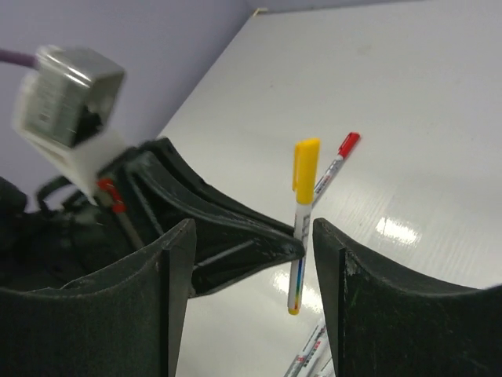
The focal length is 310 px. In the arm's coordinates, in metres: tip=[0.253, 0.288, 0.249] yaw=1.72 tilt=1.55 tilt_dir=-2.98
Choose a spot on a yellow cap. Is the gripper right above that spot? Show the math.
Yellow cap: pixel (307, 148)
Spot straight below the gripper: (365, 328)
Error right in the picture ≈ 0.028 m, ignoring height (the point only appears left of the landing spot because of the viewpoint)
Error up in the picture ≈ 0.049 m
Picture right, in the arm's axes = (cos(yaw), sin(yaw)) = (cos(1.72), sin(1.72)) = (-0.149, 0.989)
Picture up, in the arm's axes = (-sin(yaw), cos(yaw)) = (-0.989, -0.149)
Move = error right × picture right + error up × picture up = 0.028 × (-0.149, 0.989) + 0.049 × (-0.989, -0.149) = (-0.053, 0.020) m
New position = tip + move = (0.253, 0.288) + (-0.053, 0.020) = (0.200, 0.308) m
Length of the move = √((-0.053)² + 0.020²) = 0.057 m
Lined up (within 0.02 m)? 0.057 ≥ 0.02, so no
